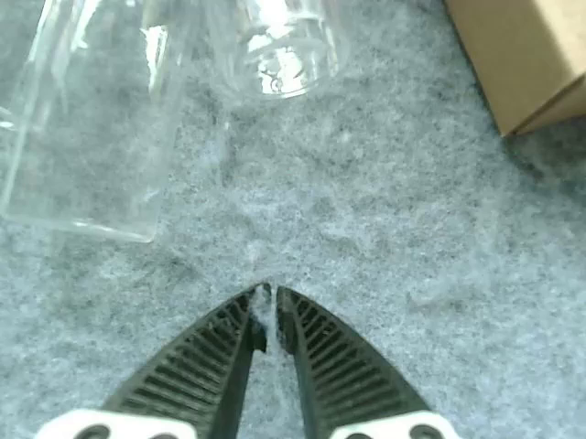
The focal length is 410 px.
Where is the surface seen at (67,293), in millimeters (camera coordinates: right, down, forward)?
(-79, 24, 139)

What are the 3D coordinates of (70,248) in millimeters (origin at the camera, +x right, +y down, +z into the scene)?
(-80, 10, 142)

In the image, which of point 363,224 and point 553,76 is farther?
point 363,224

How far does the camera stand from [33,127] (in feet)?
0.489

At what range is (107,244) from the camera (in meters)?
0.142

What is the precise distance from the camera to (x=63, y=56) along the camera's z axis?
15.3 cm

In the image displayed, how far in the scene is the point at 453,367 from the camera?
13.1cm

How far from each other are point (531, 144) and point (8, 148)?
0.184 meters

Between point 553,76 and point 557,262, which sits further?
point 557,262

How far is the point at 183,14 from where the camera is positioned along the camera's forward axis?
0.155 m

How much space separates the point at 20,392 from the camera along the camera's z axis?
0.441 ft

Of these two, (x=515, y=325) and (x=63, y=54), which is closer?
(x=515, y=325)

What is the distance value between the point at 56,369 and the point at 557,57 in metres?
0.172

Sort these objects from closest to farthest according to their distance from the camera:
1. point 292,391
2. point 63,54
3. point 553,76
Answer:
point 553,76, point 292,391, point 63,54

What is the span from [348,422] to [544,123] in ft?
0.379

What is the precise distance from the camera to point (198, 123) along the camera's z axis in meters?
0.147

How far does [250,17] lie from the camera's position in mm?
151

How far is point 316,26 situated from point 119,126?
0.080m

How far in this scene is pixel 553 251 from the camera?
0.447 feet

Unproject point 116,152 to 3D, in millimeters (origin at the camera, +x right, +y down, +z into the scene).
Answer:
(-66, -24, 147)

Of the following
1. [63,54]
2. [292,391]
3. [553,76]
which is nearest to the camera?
[553,76]

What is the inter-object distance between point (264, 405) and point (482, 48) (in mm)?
135

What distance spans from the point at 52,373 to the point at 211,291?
0.058m
